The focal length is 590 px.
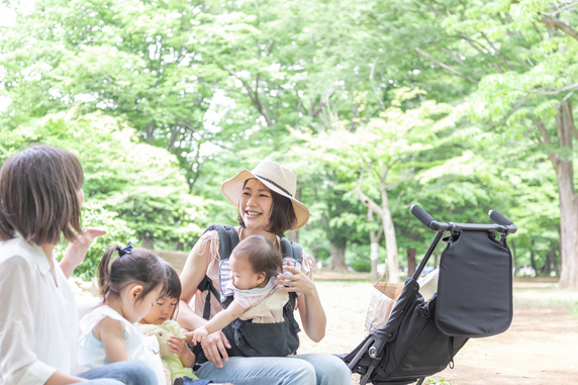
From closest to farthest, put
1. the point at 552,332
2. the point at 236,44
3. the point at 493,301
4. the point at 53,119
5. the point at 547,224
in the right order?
the point at 493,301, the point at 552,332, the point at 53,119, the point at 236,44, the point at 547,224

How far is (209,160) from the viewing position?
18.6m

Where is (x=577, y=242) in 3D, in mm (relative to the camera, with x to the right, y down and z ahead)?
(7149, 1227, 14499)

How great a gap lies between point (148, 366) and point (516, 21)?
25.8ft

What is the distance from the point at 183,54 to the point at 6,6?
5.44 meters

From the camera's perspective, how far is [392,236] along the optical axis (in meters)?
15.9

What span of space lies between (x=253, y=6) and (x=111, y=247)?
16.8 m

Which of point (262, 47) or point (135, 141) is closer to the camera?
point (135, 141)

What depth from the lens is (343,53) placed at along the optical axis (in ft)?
48.2

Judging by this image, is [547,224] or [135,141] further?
[547,224]

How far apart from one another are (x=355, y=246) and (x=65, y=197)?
28.4m

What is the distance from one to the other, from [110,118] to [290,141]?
21.0ft

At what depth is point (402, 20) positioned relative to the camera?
13.6m

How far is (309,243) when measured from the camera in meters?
24.2

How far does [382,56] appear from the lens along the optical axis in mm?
14075

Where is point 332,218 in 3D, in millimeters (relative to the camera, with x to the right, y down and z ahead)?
(1631, 975, 21765)

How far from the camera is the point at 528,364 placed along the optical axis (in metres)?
5.78

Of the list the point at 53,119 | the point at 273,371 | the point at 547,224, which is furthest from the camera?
the point at 547,224

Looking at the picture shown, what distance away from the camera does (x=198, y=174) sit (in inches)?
733

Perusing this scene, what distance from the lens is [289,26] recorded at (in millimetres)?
16404

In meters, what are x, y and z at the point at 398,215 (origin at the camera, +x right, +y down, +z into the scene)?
(4.05, 0.86, 21.66)

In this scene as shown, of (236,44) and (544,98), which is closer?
(544,98)

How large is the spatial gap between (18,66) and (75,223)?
12872 mm
